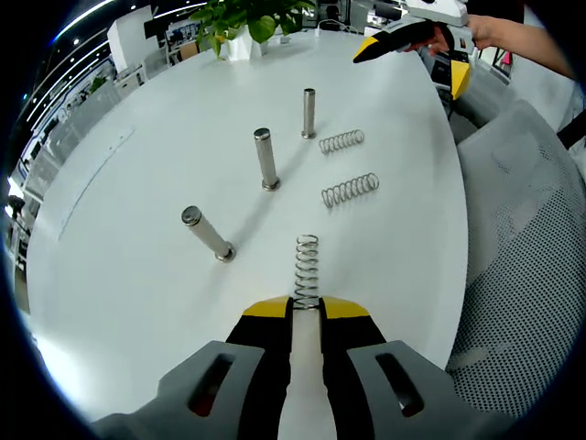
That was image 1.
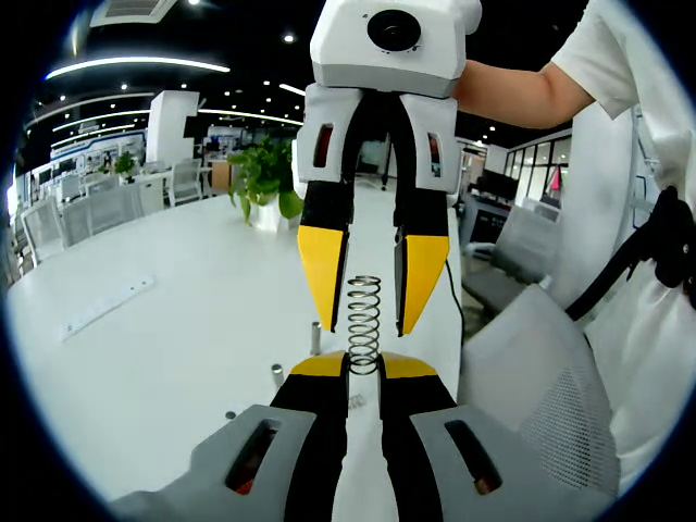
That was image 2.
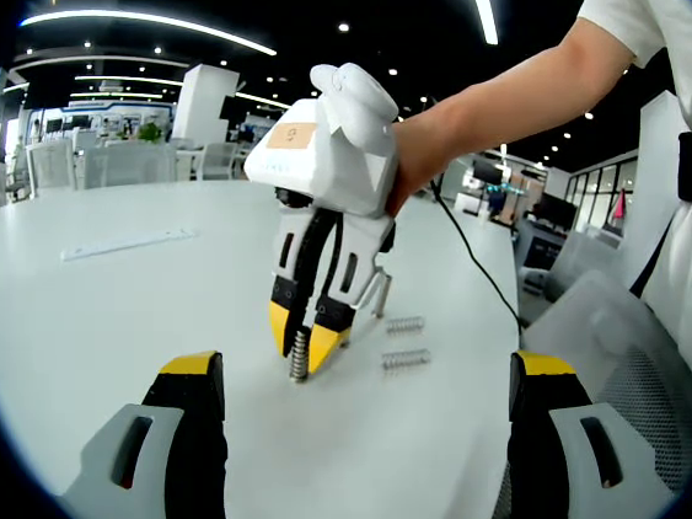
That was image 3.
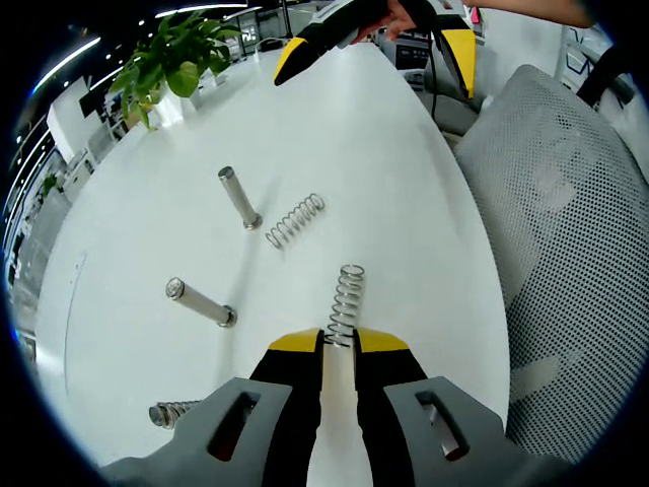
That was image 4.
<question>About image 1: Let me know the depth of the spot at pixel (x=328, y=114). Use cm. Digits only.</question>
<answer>23.9</answer>
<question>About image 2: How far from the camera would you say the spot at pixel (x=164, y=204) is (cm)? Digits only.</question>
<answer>208.9</answer>
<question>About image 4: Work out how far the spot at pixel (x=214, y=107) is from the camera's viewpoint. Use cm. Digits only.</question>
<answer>38.6</answer>
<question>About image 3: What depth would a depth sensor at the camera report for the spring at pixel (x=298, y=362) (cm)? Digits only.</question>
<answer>20.2</answer>
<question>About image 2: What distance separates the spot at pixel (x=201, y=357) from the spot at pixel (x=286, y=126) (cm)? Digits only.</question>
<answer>651.4</answer>
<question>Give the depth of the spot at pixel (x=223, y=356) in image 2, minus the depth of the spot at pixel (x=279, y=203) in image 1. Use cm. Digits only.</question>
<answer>9.2</answer>
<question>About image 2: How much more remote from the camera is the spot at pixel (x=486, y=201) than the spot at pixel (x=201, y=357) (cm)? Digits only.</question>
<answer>235.7</answer>
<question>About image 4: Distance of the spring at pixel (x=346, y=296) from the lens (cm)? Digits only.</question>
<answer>13.6</answer>
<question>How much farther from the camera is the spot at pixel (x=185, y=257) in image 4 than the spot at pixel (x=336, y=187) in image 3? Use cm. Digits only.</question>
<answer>4.8</answer>
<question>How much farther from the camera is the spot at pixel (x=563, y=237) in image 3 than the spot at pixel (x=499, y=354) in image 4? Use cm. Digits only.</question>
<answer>207.7</answer>
